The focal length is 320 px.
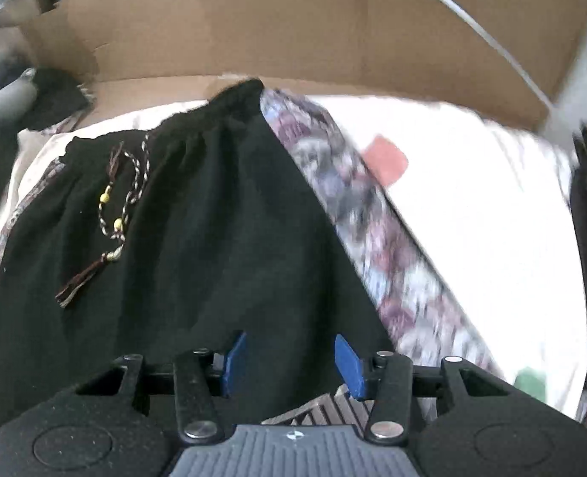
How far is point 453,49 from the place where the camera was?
234 millimetres

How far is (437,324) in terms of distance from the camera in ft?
0.71

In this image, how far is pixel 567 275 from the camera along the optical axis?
20.7cm

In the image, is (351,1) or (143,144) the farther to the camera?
(143,144)

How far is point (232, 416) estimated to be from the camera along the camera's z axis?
0.634ft

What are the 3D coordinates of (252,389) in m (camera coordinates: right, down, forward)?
(-0.029, 0.105, 0.201)

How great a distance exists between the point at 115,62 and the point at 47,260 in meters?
0.37

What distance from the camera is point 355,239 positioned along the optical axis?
0.24m

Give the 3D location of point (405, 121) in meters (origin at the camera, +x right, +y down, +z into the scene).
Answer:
(0.117, -0.125, 0.303)

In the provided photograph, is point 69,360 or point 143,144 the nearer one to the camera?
point 69,360

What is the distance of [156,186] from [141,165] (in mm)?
38

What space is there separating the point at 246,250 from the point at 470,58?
277 mm

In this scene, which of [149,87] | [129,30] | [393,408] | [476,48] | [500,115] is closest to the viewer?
[393,408]

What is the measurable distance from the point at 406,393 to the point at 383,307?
15.7 centimetres

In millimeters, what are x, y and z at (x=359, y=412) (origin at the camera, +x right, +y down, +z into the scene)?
(44, 115, 184)

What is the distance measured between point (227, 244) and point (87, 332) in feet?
0.52

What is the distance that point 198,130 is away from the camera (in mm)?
290

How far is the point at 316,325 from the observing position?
0.21 meters

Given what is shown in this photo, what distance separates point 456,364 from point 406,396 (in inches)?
1.01

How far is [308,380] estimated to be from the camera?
0.656 ft

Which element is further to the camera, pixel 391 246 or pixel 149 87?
pixel 149 87

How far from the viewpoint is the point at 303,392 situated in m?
0.20

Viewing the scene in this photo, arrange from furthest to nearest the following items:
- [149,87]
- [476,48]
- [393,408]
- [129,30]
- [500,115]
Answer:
[149,87]
[129,30]
[500,115]
[476,48]
[393,408]
